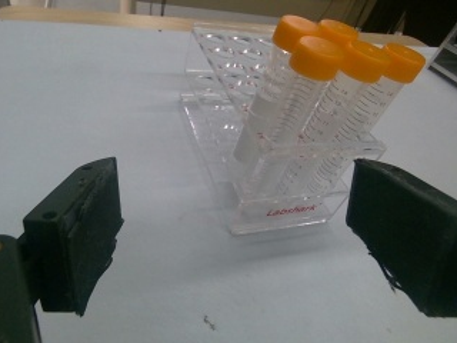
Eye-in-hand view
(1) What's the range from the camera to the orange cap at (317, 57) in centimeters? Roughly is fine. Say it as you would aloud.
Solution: thirteen centimetres
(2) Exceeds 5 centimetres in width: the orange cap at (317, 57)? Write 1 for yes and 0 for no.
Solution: 0
